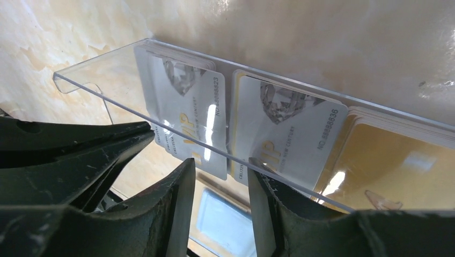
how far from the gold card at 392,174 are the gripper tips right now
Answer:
90 millimetres
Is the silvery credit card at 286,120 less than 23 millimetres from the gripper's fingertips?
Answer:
no
